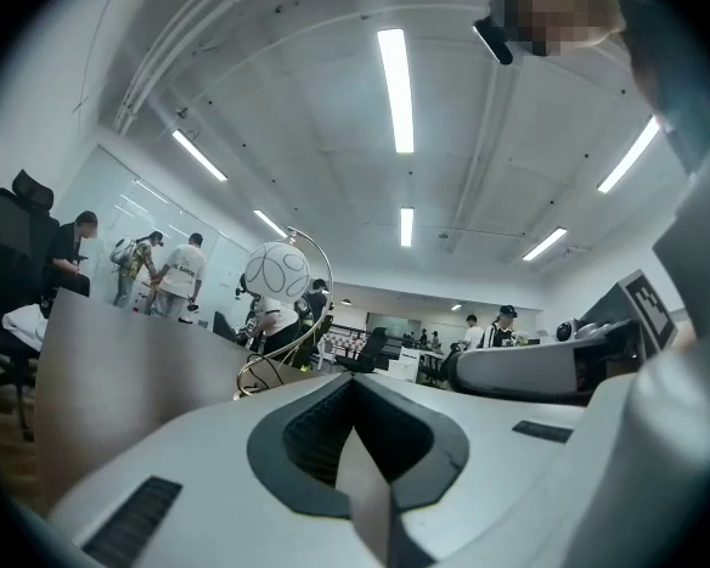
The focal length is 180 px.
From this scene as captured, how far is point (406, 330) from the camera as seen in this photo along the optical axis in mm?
5615

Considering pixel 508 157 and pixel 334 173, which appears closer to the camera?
pixel 508 157

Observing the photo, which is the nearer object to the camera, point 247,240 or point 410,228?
point 410,228

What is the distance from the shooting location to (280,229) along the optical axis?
4201mm

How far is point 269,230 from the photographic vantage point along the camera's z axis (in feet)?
16.914

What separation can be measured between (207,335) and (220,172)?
305.5cm

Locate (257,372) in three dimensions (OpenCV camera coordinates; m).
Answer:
(-0.338, 0.309, 0.558)

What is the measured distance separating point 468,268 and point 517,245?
1.360m

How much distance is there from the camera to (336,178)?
3268 mm

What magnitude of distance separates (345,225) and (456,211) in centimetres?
276.7

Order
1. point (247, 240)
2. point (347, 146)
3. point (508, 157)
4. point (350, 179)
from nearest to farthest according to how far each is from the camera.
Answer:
point (508, 157) < point (347, 146) < point (350, 179) < point (247, 240)

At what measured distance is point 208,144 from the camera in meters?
2.376

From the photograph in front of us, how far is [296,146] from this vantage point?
2.661 meters

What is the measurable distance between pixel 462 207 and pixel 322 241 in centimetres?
380.1

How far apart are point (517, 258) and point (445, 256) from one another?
2002 mm

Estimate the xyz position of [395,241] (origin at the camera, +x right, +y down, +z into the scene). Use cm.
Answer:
(111.4, -116.5, 486.5)

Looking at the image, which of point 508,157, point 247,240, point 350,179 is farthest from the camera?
point 247,240

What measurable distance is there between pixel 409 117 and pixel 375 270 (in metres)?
3.754

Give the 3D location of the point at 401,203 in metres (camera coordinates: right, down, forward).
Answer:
(0.968, -1.662, 3.537)

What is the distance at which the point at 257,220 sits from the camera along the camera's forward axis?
468.0cm

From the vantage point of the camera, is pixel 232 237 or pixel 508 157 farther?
pixel 232 237

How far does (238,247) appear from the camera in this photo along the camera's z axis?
4301mm

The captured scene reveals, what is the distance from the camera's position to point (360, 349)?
10.801ft
